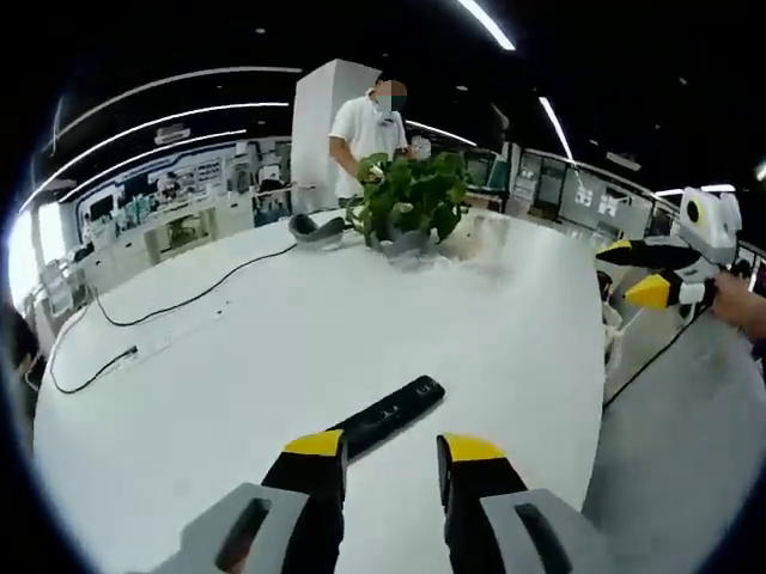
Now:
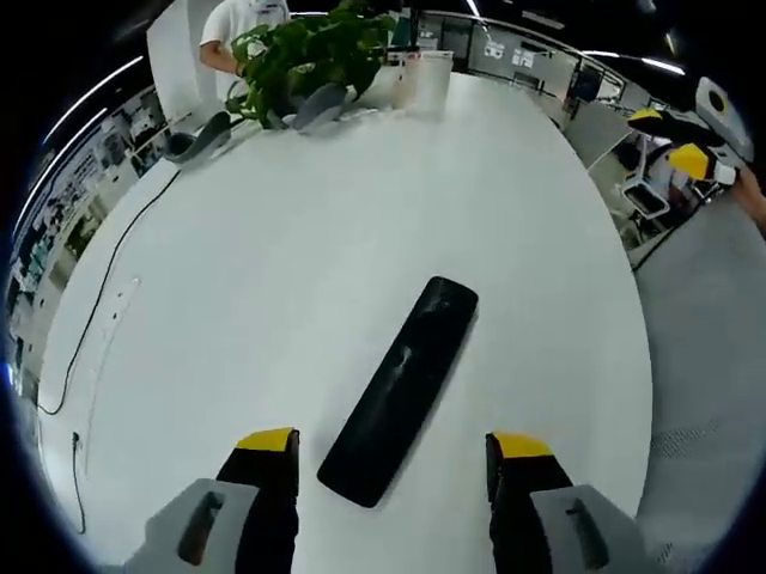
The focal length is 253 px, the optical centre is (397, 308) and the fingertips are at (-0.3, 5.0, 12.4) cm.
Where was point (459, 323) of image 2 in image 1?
[427, 399]
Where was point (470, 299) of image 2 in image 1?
[439, 392]
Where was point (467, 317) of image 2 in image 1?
[432, 402]
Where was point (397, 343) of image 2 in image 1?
[381, 404]
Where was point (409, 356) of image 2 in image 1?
[392, 414]
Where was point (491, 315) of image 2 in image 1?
[455, 406]
